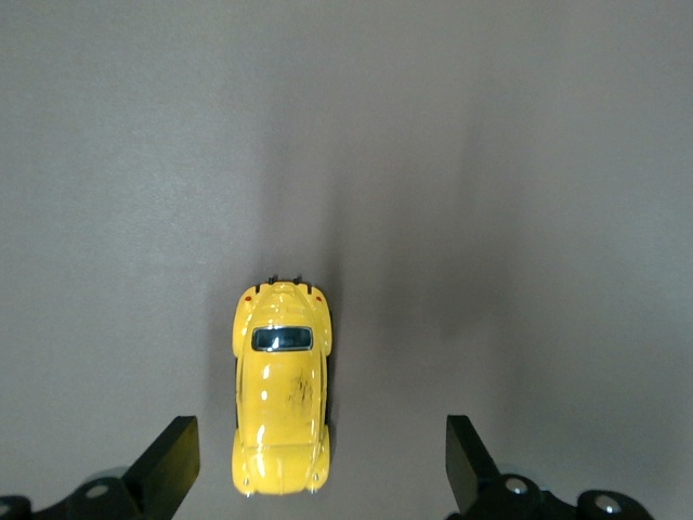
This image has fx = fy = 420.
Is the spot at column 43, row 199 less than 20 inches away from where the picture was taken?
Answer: yes
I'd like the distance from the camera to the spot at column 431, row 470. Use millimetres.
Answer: 233 millimetres
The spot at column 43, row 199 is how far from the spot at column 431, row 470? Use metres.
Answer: 0.238 metres
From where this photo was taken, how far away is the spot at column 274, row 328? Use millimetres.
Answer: 177 millimetres
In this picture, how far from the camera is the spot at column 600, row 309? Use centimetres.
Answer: 23.6 centimetres
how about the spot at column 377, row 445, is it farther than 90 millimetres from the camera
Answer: yes
